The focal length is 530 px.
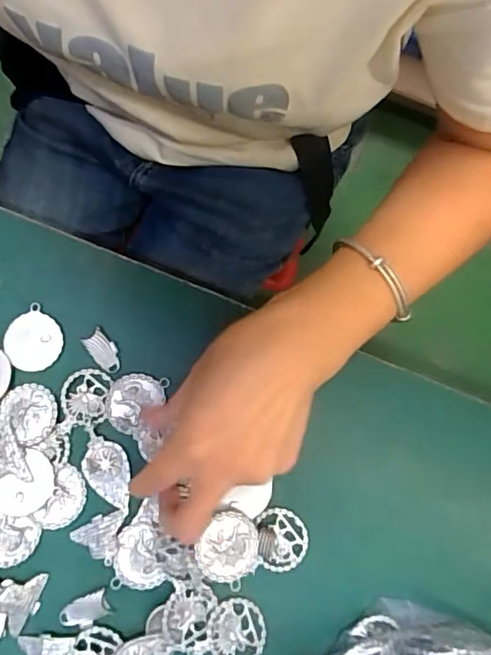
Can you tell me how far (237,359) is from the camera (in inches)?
11.01

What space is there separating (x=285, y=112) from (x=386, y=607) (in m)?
0.299

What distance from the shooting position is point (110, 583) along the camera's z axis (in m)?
0.337

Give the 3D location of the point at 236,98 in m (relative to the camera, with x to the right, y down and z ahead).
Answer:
(-0.005, -0.124, 0.273)

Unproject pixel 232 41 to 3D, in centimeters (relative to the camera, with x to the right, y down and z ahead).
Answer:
(-0.6, -13.6, 23.6)

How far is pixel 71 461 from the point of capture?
0.341m

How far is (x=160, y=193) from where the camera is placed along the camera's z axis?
0.457 m

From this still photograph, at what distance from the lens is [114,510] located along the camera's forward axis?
34.1 centimetres

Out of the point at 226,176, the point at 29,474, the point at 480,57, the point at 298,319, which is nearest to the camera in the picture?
the point at 480,57

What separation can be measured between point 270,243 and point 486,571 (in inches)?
11.67

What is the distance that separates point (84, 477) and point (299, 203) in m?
0.298

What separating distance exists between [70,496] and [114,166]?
0.902 ft

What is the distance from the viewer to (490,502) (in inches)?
14.17

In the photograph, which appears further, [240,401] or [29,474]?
[29,474]

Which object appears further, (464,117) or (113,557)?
(113,557)

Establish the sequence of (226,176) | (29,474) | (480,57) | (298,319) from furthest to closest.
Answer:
(226,176) > (29,474) > (298,319) > (480,57)

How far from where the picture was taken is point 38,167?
0.476 m

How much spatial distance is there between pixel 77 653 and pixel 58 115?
40.5 centimetres

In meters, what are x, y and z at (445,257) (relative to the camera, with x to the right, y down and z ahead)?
(0.118, -0.043, 0.318)

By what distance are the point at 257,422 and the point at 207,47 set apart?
186 millimetres

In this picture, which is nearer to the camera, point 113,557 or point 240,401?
point 240,401

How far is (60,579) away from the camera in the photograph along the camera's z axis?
338 mm

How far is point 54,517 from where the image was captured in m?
0.335
